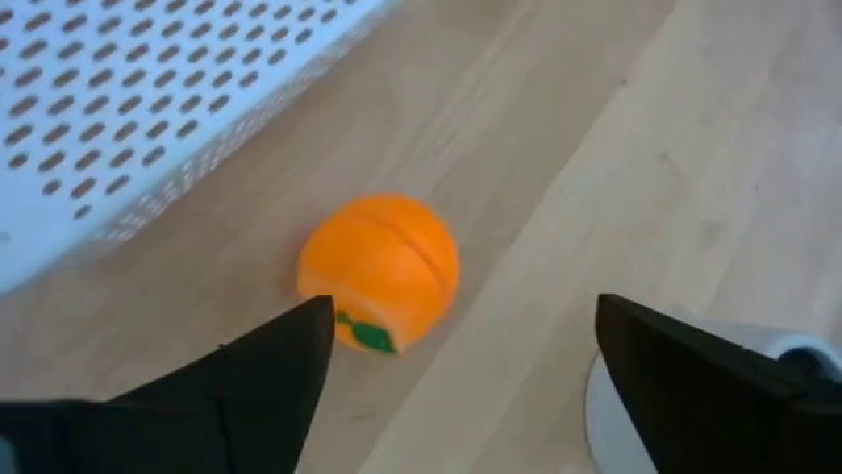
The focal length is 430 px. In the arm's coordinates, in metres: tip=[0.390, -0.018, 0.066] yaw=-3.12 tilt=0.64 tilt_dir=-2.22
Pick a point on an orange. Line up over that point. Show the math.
Orange: pixel (378, 261)
Where the gripper would land: (415, 308)
Gap right in the picture ≈ -0.013 m
Gap up in the picture ≈ 0.014 m
Picture right, in the arm's axes = (cos(yaw), sin(yaw)) = (cos(-3.12), sin(-3.12)) = (-1.000, -0.022)
Picture up, in the arm's axes = (-sin(yaw), cos(yaw)) = (0.022, -1.000)
Move = gap right * picture right + gap up * picture up = -0.013 * (-1.000, -0.022) + 0.014 * (0.022, -1.000) = (0.013, -0.014) m
New position = tip + move = (0.390, -0.018) + (0.013, -0.014) = (0.403, -0.032) m
Length of the move = sqrt(0.013^2 + (-0.014)^2) = 0.019 m
Already lined up (within 0.02 m)? 0.019 < 0.02, so yes
